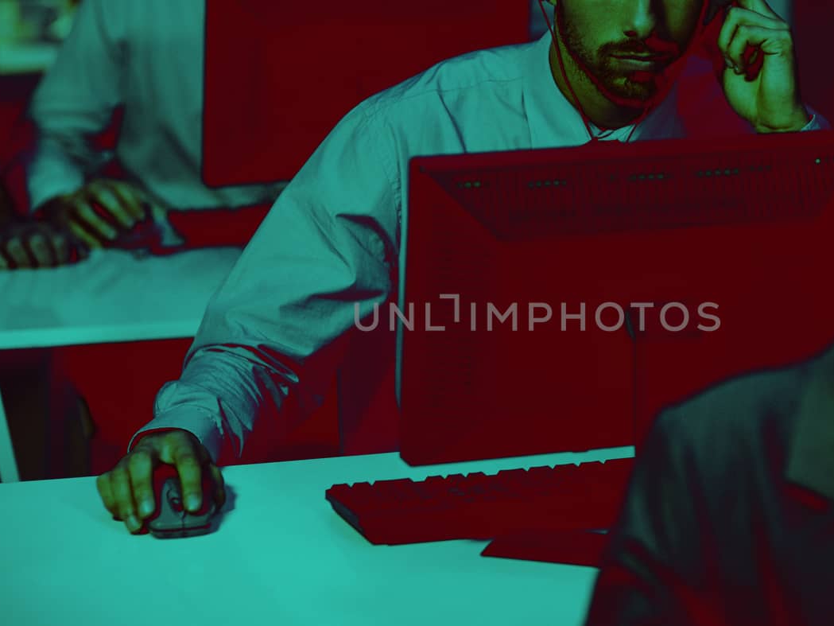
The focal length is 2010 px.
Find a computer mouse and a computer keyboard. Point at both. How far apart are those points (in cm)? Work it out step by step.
Computer mouse: at (176, 508), depth: about 222.8 cm
Computer keyboard: at (485, 502), depth: about 217.7 cm
Difference across the image: about 34.4 cm
Depth difference = 222.8 - 217.7 = 5.1 cm
Distance = sqrt(difference across the image^2 + depth difference^2) = sqrt(34.4^2 + 5.1^2) = 34.8 cm
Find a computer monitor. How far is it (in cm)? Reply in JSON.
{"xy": [608, 261], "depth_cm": 202.0}
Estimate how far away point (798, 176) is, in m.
2.031
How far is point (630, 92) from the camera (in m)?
2.997
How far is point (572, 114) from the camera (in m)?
3.040
